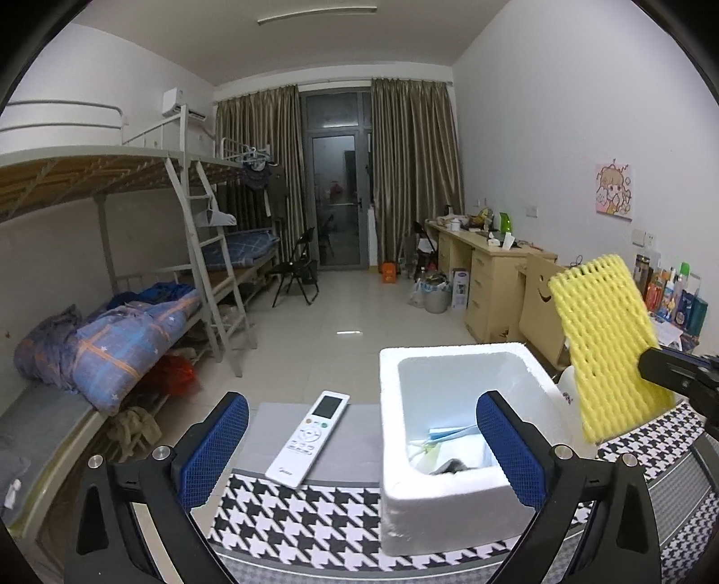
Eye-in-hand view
3D distance between the white foam box at column 454, row 360 and the white remote at column 310, row 438	22.4 cm
3D distance between the grey cloth at column 454, row 466 and point column 375, row 521	11.9 cm
3D distance between point column 384, row 322 and point column 547, row 225	160.3 cm
3D distance between point column 342, row 314 and point column 409, row 137	250.9 cm
3D distance between point column 480, row 162 and point column 336, row 396	321.2 cm
d_depth(the white remote at column 310, row 438, the white foam box at column 454, row 360)	7.0 cm
point column 409, row 137 depth value	307.8 cm
nearer item, the grey cloth at column 454, row 466 vs point column 480, row 162	the grey cloth at column 454, row 466
